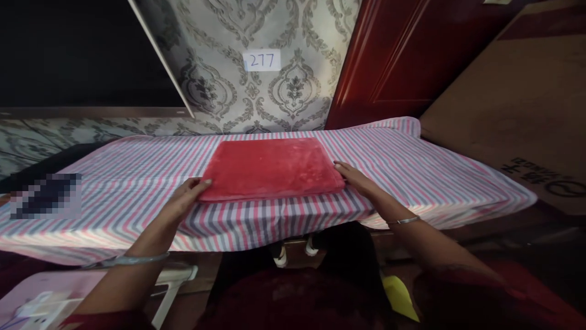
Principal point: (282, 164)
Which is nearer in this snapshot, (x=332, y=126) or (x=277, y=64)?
(x=277, y=64)

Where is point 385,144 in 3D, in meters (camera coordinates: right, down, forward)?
(0.454, -0.119, 0.649)

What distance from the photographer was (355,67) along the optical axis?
0.541 metres

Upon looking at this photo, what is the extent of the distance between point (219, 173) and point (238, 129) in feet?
1.475

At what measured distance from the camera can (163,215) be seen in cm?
27.8

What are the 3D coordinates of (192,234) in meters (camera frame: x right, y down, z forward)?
(-0.241, 0.242, 0.395)

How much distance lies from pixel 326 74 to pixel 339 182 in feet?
1.844

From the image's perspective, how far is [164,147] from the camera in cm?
61.6

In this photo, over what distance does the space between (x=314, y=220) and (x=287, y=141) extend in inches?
13.27

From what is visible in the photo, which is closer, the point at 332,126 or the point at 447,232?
the point at 332,126

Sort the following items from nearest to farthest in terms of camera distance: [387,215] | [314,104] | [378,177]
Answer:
[387,215] < [378,177] < [314,104]

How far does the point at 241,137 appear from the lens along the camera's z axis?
2113 mm

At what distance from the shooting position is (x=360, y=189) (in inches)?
13.46

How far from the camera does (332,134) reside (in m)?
0.721

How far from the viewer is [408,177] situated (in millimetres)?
489

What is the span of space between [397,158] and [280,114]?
0.547 meters

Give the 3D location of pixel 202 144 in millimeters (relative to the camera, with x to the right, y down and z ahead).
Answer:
(-344, -117, 634)

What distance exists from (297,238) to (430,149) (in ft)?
3.082

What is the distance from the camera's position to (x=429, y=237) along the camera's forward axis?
0.826ft

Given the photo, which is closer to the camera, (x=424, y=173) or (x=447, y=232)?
(x=424, y=173)

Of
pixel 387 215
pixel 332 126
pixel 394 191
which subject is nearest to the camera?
pixel 387 215

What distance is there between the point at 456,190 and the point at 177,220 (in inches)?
29.78

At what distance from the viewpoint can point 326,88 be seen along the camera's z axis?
2.029ft
